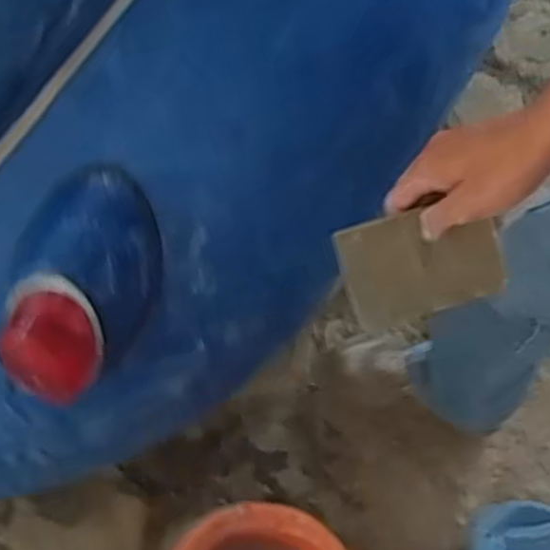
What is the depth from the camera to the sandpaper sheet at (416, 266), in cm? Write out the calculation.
Edge pixels: (343, 286), (499, 240)
Real span across the line of sight: about 12.4 cm
Span in pixels = sqrt((499 - 343)^2 + (286 - 240)^2) = 163 px
Focal length: about 760 px
Depth = focal length * real span / span in pixels = 760 * 12.4 / 163 = 57.8 cm
